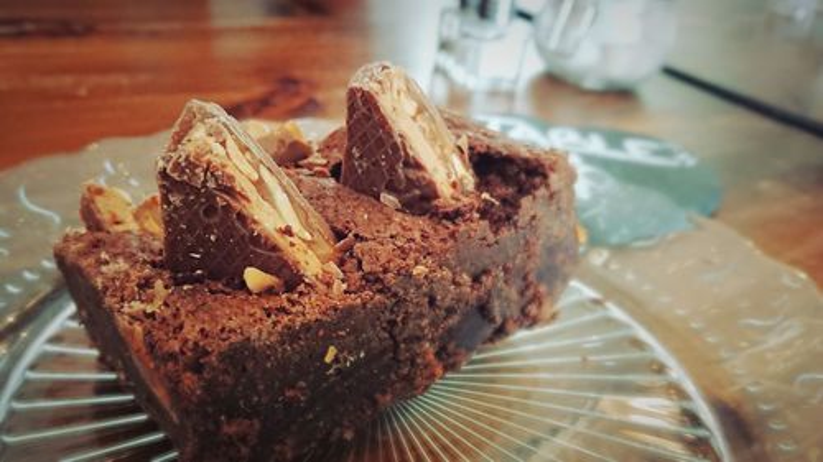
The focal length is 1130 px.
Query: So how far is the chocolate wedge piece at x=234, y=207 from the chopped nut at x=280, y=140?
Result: 0.039 meters
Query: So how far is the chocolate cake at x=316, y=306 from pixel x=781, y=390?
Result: 0.103 meters
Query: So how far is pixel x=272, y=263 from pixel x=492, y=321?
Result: 0.053 meters
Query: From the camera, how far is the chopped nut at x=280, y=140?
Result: 0.222 meters
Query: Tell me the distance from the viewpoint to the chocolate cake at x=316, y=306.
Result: 0.188 meters
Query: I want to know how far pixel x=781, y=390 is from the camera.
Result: 0.231 meters
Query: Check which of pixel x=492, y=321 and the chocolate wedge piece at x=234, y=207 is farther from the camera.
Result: pixel x=492, y=321
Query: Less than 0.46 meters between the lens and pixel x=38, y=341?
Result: yes
